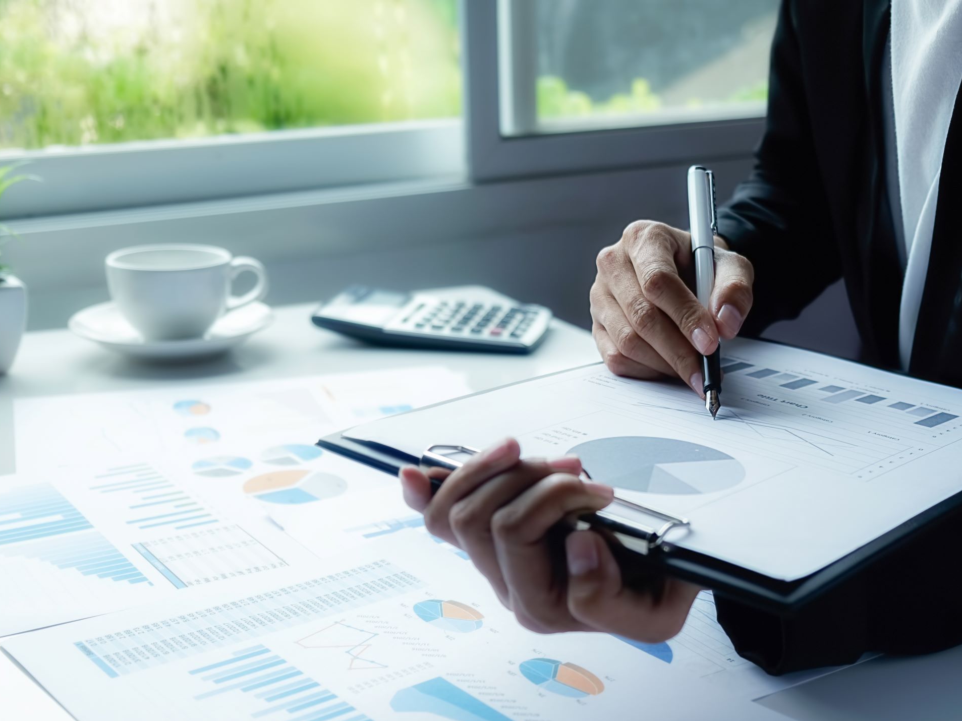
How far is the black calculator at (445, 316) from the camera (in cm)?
112.4
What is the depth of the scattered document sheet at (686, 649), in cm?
68.6
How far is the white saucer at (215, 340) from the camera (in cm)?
106.3
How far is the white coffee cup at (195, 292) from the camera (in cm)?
102.8
